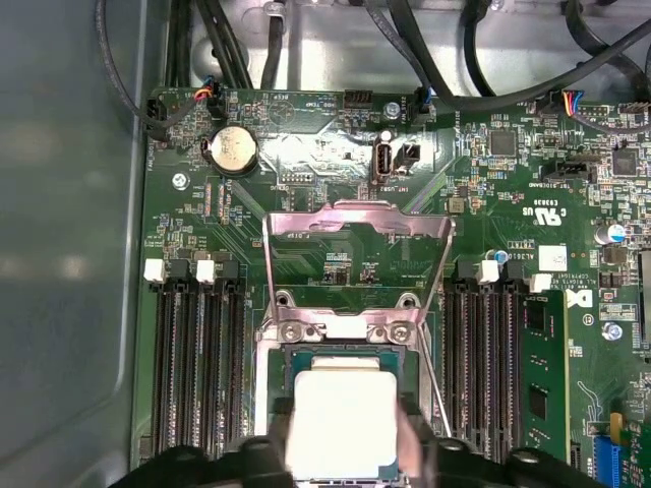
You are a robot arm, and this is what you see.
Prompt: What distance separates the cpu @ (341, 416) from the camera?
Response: 6.5 in

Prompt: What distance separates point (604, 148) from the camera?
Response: 7.4 in

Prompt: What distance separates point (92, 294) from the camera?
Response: 5.7 in

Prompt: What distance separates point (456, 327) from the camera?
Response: 6.9 in

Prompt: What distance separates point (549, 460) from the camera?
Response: 4.1 in

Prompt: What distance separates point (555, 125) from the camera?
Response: 7.4 in

